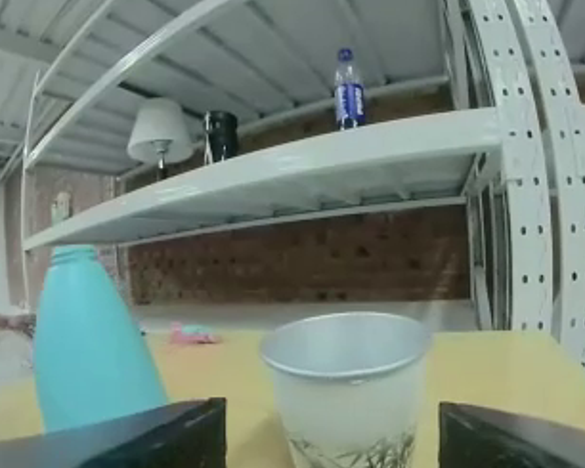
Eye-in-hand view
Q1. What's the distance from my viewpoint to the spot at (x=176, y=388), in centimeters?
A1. Its depth is about 26.7cm.

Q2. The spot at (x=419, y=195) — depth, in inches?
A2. It's 34.5in away.

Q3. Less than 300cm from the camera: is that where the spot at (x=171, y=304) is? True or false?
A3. true

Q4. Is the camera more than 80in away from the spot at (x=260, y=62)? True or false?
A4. false

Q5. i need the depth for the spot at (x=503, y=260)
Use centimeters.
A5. It's roughly 72.2cm from the lens.

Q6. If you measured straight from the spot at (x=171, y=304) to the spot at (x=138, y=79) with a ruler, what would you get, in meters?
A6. 1.106m or so.

